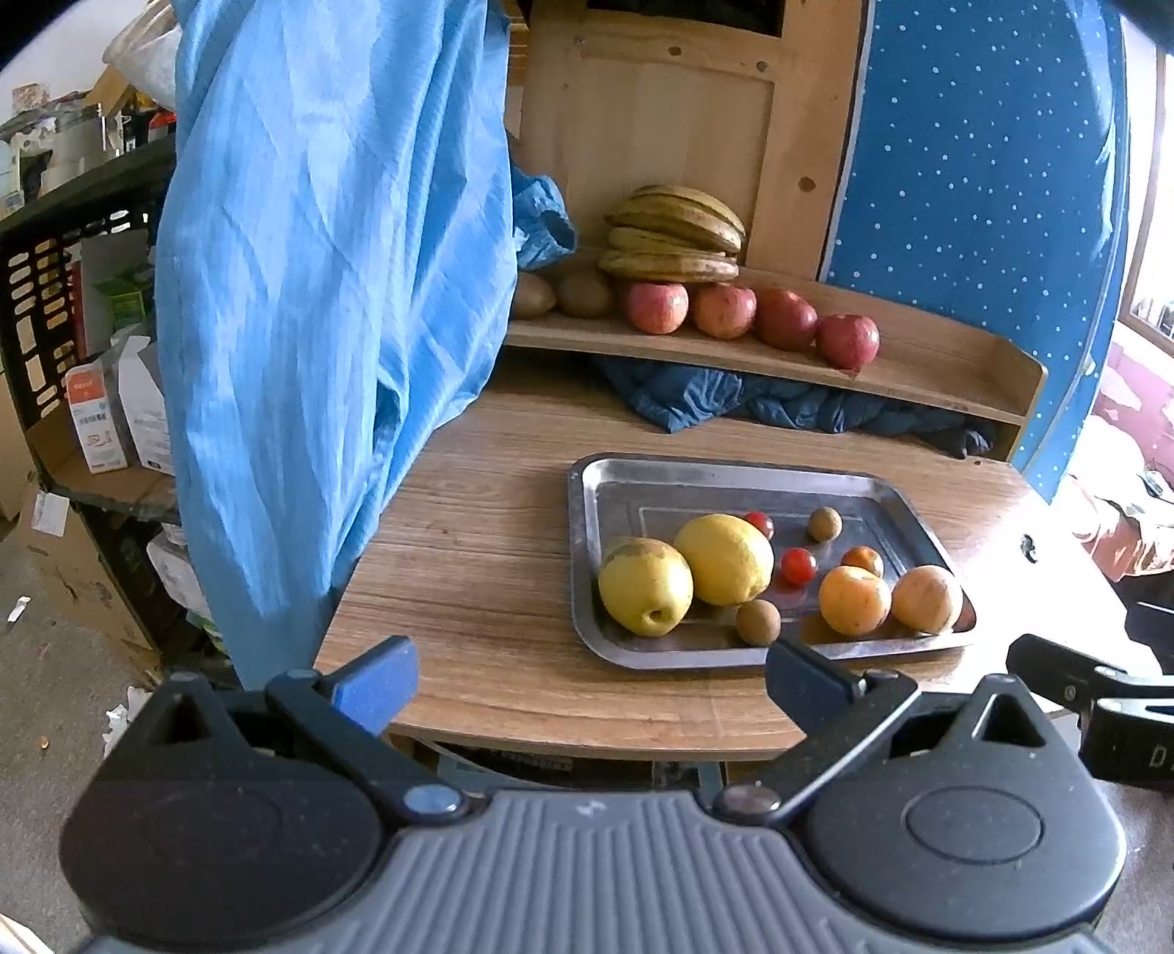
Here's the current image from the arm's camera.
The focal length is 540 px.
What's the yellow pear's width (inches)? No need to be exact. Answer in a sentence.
A grasp on the yellow pear requires a jaw opening of about 2 inches.
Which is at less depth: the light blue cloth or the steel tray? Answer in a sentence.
Of the two, the light blue cloth and the steel tray, the one nearest the camera is the light blue cloth.
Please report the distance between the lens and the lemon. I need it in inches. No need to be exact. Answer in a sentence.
Measured from the camera, the lemon is 12 inches away.
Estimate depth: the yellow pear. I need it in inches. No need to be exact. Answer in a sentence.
From where the picture was taken, the yellow pear is about 11 inches away.
